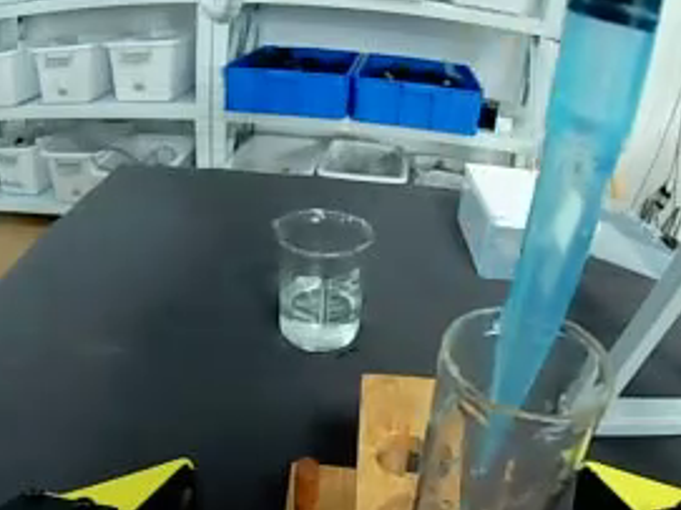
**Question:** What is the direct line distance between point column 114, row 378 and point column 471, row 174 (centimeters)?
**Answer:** Roughly 38.0 cm

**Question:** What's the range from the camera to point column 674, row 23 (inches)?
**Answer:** Roughly 74.3 in

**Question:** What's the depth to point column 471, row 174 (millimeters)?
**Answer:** Roughly 521 mm

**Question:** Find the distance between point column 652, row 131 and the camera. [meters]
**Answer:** Roughly 2.147 m

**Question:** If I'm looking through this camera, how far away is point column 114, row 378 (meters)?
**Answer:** Roughly 0.329 m

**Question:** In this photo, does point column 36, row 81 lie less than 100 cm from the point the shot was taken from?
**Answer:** Nope

